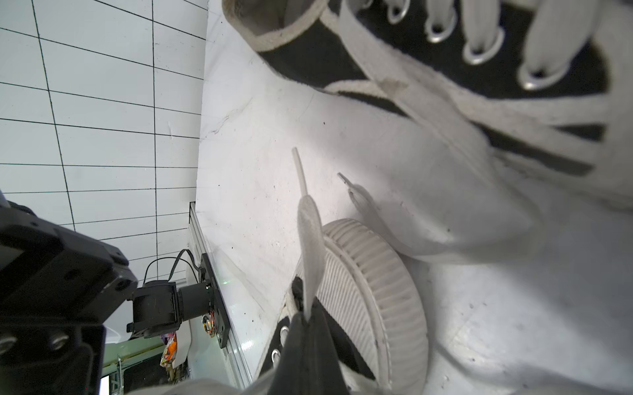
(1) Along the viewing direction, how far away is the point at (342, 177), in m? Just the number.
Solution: 0.173
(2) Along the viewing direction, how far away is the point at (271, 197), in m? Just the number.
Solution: 0.269
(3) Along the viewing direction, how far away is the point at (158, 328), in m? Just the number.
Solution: 0.388
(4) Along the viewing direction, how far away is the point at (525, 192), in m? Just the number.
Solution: 0.092
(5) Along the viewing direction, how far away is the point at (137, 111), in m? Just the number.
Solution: 0.513
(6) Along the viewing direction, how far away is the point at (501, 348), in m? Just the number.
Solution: 0.099
